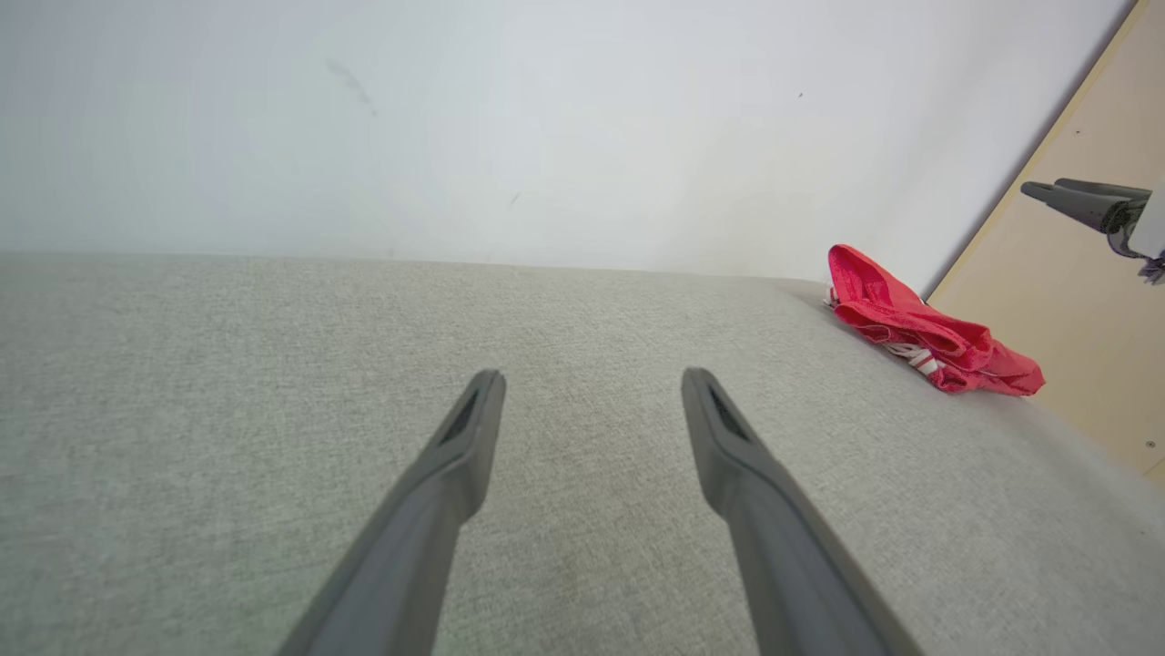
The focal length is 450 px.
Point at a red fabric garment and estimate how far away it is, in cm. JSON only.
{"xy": [952, 349], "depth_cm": 33.8}
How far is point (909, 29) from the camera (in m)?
0.632
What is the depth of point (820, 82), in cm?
60.9
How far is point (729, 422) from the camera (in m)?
0.087
